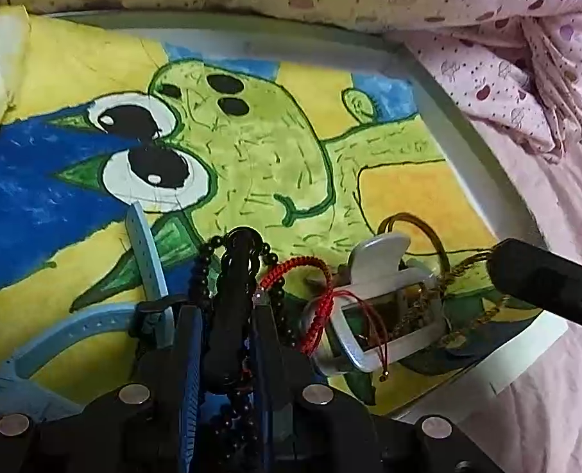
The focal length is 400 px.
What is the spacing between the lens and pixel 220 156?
0.209 meters

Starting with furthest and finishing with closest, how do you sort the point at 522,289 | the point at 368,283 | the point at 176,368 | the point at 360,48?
the point at 360,48, the point at 368,283, the point at 522,289, the point at 176,368

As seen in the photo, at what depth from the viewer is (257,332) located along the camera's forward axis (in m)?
0.108

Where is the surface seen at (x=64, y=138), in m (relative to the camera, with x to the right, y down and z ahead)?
(-0.114, -0.050, 0.173)

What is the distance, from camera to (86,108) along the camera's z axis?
188 millimetres

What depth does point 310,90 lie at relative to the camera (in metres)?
0.272

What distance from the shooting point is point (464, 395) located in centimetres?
19.5

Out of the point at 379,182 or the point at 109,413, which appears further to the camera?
the point at 379,182

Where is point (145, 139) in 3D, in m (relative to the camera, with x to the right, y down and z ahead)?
(-0.076, -0.052, 0.194)

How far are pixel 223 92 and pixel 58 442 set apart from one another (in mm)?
224

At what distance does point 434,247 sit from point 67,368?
214 mm

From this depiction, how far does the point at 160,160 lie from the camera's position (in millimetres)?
191

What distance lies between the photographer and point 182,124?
0.211 m

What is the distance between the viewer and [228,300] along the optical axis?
0.123 m

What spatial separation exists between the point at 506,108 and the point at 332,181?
0.917 feet

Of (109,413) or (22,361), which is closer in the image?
(109,413)

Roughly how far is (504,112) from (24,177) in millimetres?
437

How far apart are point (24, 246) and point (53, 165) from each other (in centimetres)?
4.7

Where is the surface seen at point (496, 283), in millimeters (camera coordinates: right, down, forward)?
(73, 17, 125)

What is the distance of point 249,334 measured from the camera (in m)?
0.113

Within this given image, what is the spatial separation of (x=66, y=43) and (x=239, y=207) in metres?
0.141

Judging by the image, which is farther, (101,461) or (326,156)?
(326,156)

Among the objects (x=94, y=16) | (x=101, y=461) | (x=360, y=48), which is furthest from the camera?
(x=360, y=48)
